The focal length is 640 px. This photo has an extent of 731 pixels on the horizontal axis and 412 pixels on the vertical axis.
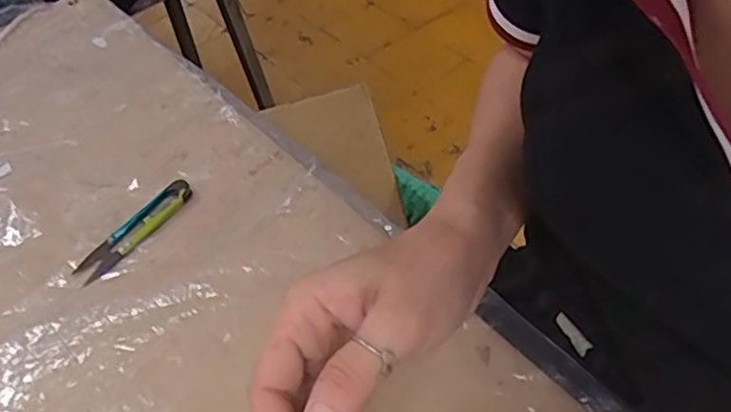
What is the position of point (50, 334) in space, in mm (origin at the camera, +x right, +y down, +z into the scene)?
(-191, 78, 391)

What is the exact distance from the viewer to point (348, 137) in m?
0.930

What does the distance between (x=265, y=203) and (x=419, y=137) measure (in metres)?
1.071

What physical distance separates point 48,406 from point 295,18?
157.2cm

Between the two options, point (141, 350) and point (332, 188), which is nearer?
point (141, 350)

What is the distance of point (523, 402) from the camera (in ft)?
1.173

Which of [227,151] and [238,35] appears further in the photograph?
[238,35]

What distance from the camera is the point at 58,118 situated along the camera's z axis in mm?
531

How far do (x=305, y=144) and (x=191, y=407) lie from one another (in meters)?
0.577

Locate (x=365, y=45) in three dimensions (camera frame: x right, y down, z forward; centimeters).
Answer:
(-0.1, -43.6, 174.4)

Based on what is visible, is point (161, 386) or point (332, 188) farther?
point (332, 188)

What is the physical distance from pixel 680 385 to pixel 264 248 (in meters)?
0.259

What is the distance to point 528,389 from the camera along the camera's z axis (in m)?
0.360

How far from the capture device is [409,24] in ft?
5.905

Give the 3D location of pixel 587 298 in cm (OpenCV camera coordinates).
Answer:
(13.2, 5.5, 38.4)

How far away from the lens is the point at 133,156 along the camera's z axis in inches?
19.38

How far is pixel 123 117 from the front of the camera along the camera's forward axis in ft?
1.729

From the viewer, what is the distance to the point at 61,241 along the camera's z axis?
44.2 centimetres

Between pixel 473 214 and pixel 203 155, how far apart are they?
27.0 cm

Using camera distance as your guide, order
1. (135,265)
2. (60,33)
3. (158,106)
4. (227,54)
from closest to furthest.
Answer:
(135,265)
(158,106)
(60,33)
(227,54)

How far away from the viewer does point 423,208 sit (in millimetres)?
941

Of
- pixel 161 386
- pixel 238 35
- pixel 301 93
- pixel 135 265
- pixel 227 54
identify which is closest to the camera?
pixel 161 386

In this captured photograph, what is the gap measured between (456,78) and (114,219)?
50.60 inches
